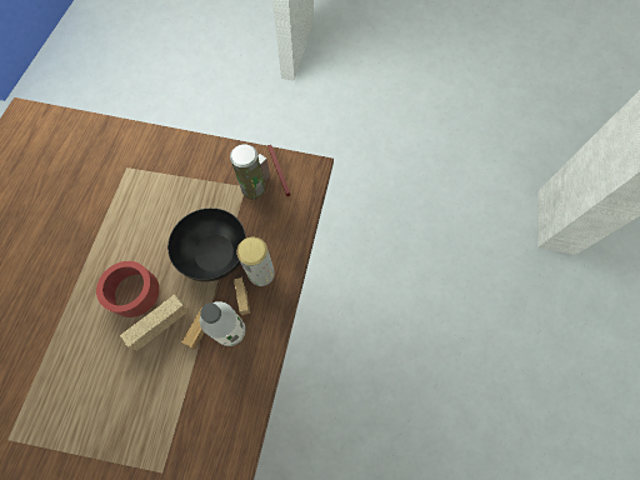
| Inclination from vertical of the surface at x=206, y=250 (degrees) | 90 deg |
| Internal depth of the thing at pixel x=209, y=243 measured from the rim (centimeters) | 5.6 centimeters |
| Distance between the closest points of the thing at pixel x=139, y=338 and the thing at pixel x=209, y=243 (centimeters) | 3.9 centimeters |
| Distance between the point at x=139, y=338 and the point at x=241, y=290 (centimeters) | 19.9 centimeters |
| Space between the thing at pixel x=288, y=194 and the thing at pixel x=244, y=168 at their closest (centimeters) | 3.7 centimeters |
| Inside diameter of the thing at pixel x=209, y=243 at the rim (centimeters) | 14.8 centimeters |
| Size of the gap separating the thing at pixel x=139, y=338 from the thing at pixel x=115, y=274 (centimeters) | 2.5 centimeters |
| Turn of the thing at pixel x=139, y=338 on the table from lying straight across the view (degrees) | 41 deg |
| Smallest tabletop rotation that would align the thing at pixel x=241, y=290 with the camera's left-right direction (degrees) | 76 deg |
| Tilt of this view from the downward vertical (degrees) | 23 deg |
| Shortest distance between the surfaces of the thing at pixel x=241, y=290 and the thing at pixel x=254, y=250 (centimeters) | 1.0 centimeters |
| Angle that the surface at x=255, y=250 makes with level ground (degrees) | 0 deg |
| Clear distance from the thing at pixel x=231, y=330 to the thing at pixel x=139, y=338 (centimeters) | 6.2 centimeters |
